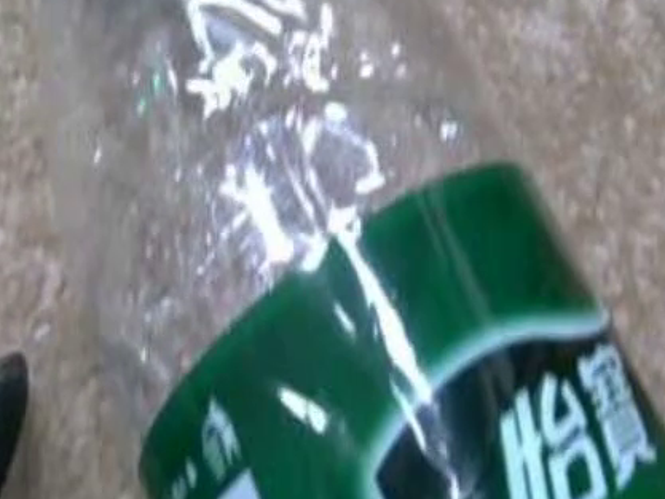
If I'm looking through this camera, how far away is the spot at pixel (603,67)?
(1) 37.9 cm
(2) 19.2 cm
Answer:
2
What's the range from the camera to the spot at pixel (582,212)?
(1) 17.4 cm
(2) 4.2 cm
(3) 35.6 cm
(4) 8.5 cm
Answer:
1
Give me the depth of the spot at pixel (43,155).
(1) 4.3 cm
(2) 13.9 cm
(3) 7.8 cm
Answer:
2
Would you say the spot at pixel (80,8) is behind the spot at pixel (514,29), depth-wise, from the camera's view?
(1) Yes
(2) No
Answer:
2
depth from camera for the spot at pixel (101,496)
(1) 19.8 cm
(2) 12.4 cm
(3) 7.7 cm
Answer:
2
